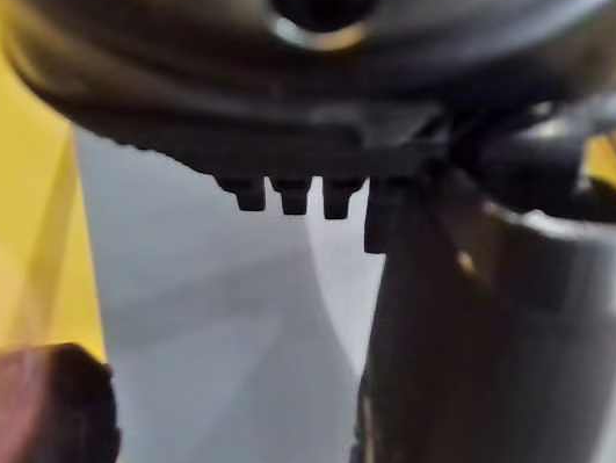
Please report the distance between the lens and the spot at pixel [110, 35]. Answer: 4.6 centimeters.
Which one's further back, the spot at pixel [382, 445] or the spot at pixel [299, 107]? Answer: The spot at pixel [382, 445].
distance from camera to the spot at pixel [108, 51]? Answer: 4.7 centimeters.
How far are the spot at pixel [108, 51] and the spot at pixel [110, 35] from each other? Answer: 0.2 centimeters.
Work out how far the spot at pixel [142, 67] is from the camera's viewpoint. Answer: 4.6 centimeters.
